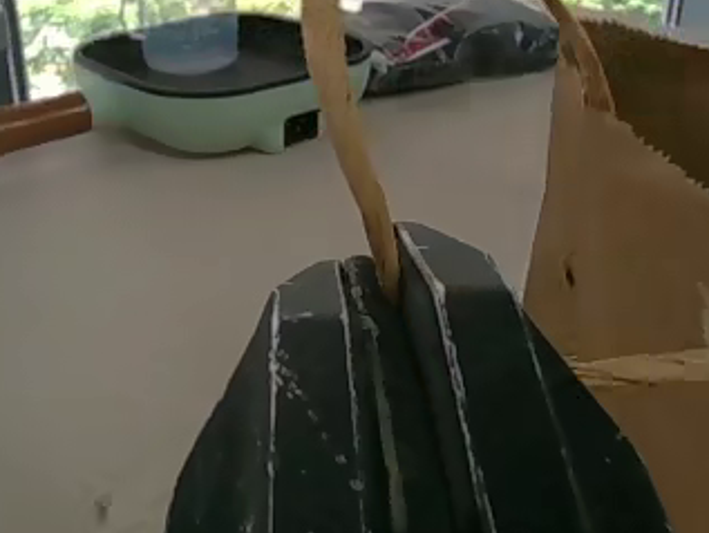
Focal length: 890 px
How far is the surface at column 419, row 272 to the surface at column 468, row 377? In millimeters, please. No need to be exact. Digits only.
15
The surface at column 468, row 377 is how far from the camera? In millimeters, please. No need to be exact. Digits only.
67
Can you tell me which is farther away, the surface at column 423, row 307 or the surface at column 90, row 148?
surface at column 90, row 148
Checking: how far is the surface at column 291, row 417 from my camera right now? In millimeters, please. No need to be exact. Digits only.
64
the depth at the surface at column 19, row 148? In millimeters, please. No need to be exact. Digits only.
525
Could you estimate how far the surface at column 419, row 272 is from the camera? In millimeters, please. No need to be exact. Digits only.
79
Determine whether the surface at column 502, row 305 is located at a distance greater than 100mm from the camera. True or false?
False
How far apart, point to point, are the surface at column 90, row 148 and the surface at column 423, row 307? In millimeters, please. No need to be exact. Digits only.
526
